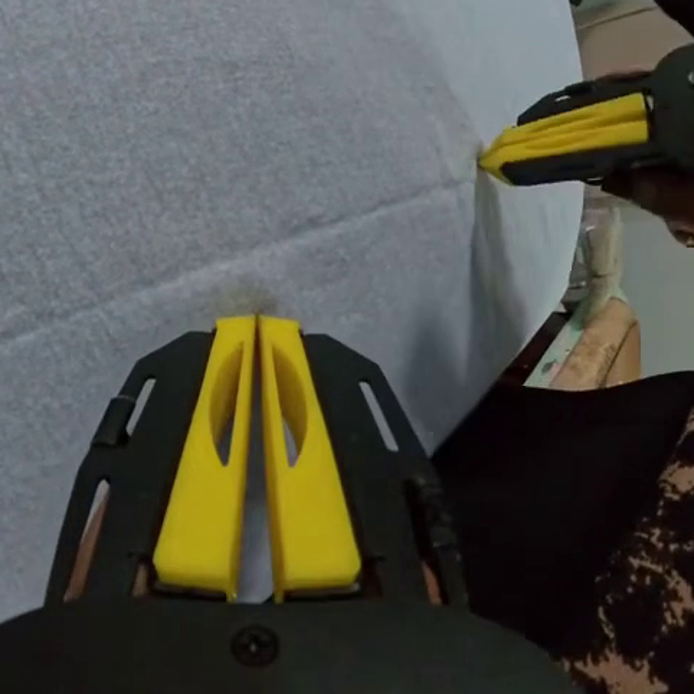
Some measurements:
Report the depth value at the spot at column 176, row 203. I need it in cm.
Approximately 14.1 cm.
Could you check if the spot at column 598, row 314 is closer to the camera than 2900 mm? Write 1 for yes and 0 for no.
1
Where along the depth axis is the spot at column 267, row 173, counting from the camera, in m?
Approximately 0.162 m.
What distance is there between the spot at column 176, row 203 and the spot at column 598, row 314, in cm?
Approximately 188.8 cm.
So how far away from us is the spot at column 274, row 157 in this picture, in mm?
Approximately 164 mm.
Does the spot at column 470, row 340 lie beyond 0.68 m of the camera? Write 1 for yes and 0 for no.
0
